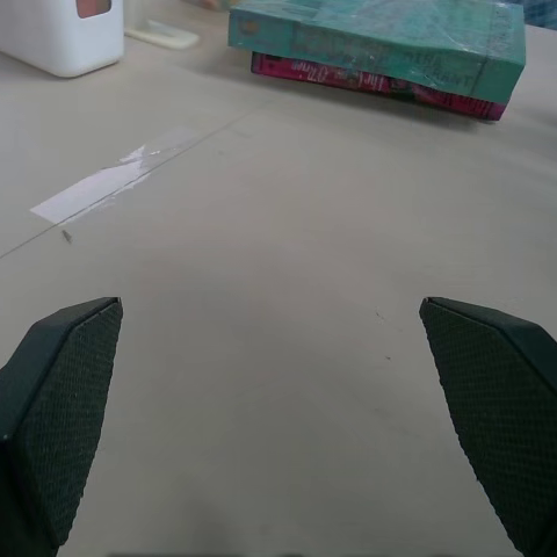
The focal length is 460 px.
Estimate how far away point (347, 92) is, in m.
0.416
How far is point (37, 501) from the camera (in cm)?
6.1
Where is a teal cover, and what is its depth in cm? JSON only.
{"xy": [462, 46], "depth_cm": 35.9}
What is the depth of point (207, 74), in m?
0.428
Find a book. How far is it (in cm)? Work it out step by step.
Pixel: (287, 69)
Edge pixels: (252, 61), (503, 111)
Size in the image = √((503 − 252)² + (111 − 61)²) = 256 px
Actual size ≈ 22.1 cm
Depth = focal length × actual size / size in the image = 460 × 22.1 / 256 = 39.7 cm
